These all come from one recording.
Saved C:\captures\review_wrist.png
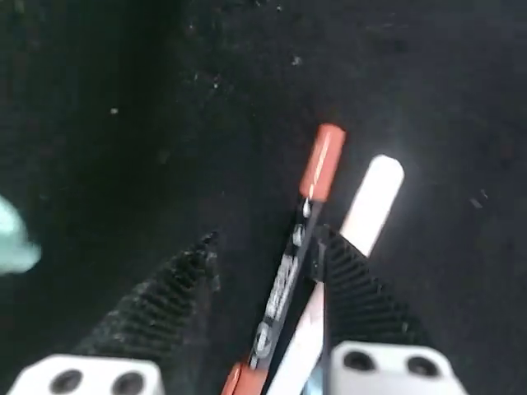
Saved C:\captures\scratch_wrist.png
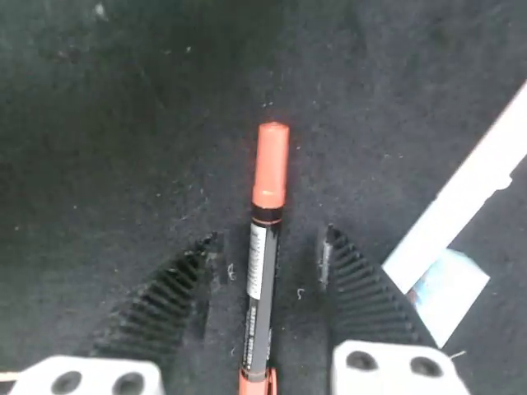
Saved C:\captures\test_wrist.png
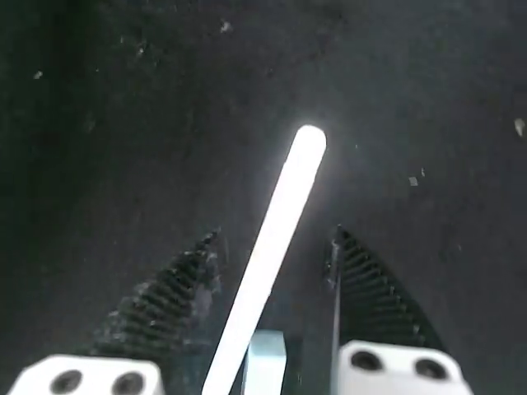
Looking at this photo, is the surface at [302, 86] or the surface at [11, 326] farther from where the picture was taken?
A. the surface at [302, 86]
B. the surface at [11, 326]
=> B
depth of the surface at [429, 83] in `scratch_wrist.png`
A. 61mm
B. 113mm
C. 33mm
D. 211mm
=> B
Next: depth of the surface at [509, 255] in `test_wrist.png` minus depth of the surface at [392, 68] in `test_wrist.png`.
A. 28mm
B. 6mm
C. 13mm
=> A
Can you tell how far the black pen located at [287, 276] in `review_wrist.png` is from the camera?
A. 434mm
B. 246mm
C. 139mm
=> C
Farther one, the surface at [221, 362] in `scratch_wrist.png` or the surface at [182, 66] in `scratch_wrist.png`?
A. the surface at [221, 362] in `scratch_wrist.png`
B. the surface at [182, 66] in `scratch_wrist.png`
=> A
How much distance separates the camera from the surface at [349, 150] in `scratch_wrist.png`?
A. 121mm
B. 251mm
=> A
